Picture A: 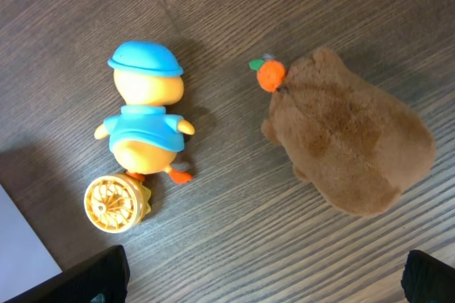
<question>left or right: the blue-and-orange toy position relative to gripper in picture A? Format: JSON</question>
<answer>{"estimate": "left"}</answer>
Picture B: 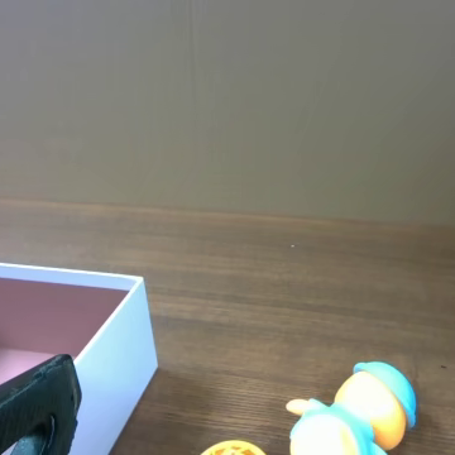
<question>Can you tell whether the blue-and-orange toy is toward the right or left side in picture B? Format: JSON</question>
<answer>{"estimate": "right"}</answer>
